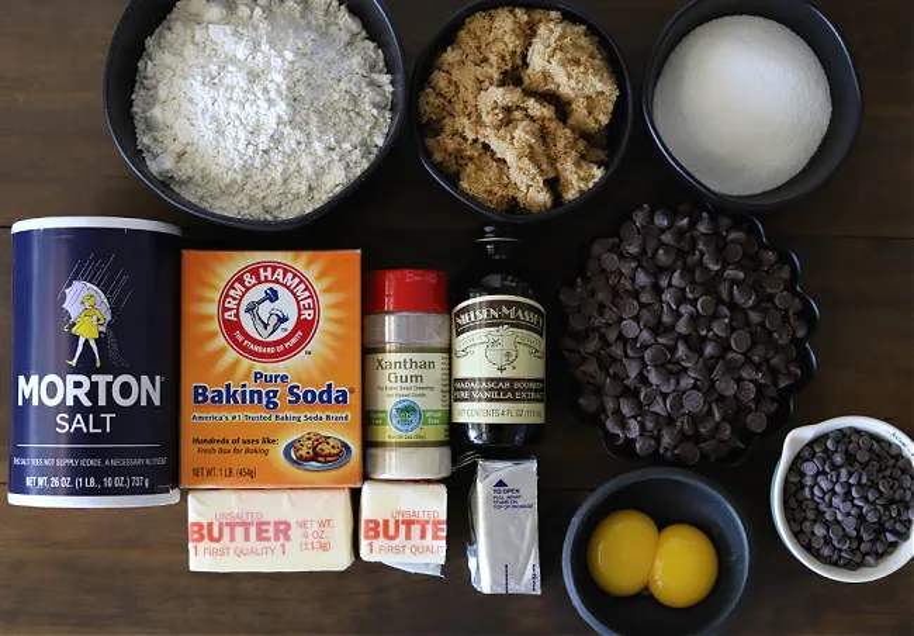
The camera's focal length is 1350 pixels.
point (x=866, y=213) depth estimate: 0.745 metres
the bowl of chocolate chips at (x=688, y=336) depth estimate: 0.692 metres
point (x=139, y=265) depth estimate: 0.661 metres
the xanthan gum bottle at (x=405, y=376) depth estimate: 0.690 metres
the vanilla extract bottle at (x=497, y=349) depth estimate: 0.683 metres
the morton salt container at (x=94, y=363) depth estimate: 0.658 metres
